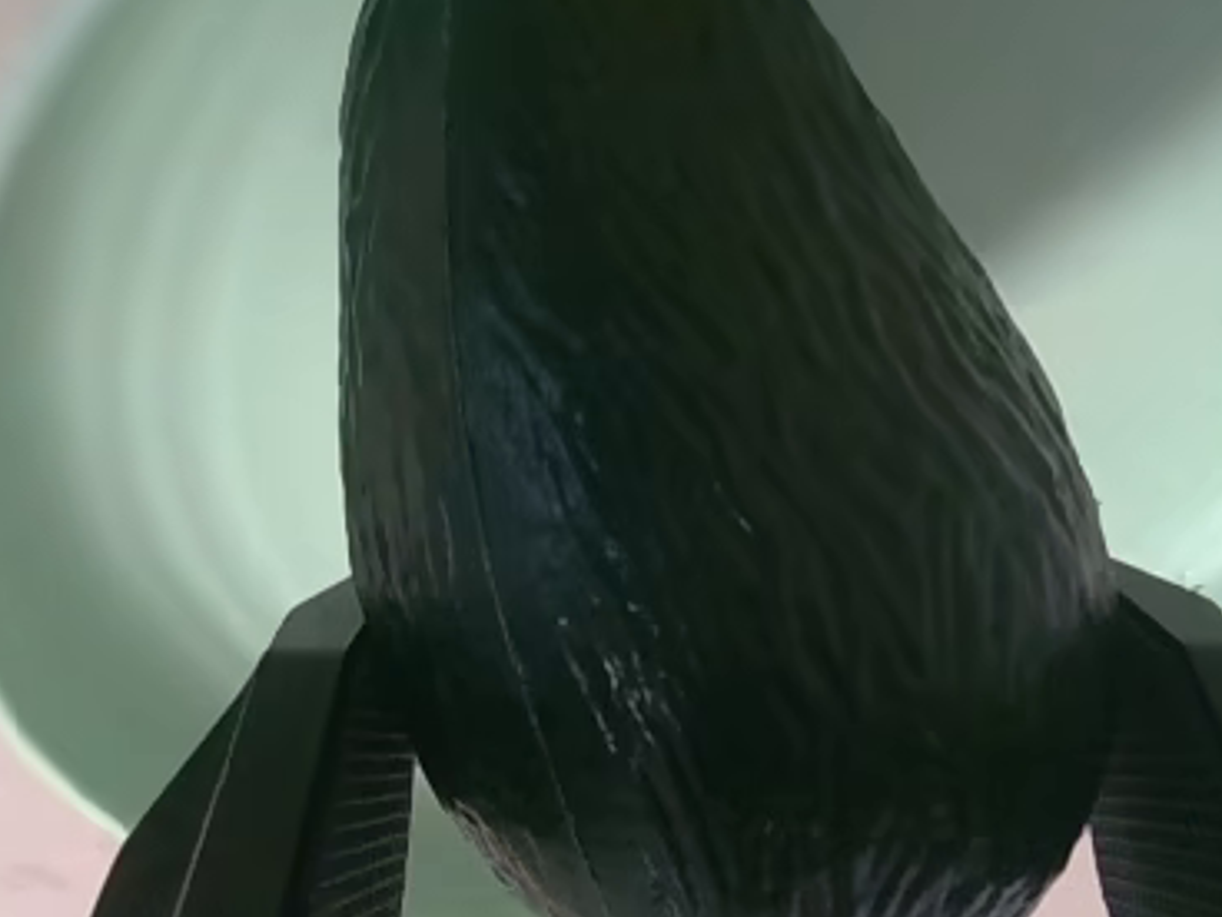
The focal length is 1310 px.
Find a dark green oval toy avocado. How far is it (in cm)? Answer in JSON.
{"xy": [732, 569], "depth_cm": 8.5}
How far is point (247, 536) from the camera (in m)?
0.179
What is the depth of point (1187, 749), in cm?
9.7
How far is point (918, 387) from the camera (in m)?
0.089
